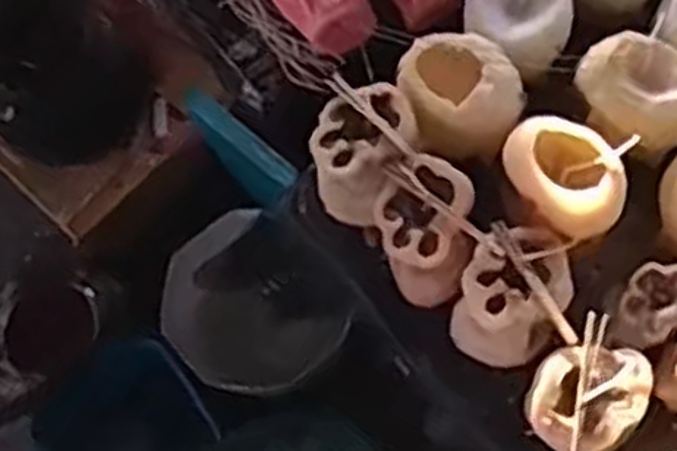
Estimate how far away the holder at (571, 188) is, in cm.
64.6
